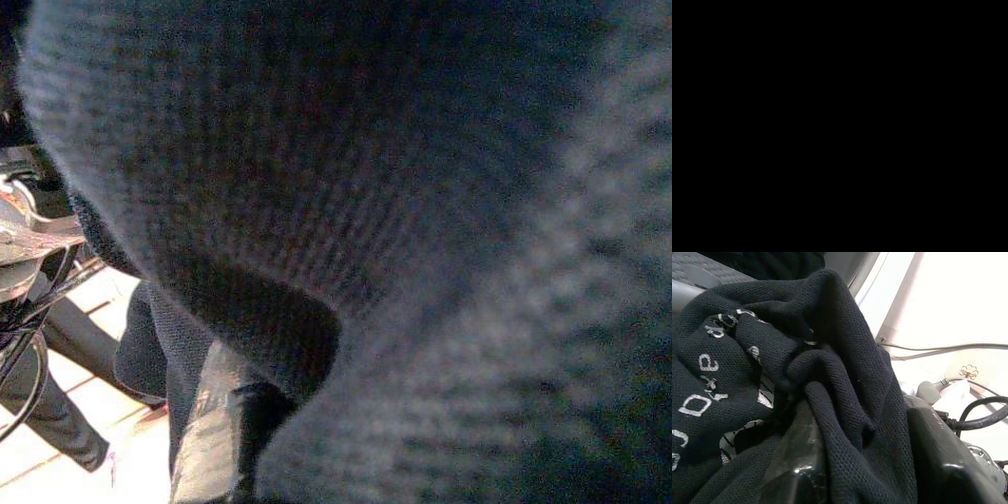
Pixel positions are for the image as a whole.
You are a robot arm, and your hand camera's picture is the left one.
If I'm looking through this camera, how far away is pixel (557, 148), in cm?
about 6.6 cm
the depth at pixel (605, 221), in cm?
about 6.1 cm
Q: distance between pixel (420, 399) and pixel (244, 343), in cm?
about 3.0 cm
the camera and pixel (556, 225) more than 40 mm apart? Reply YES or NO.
YES
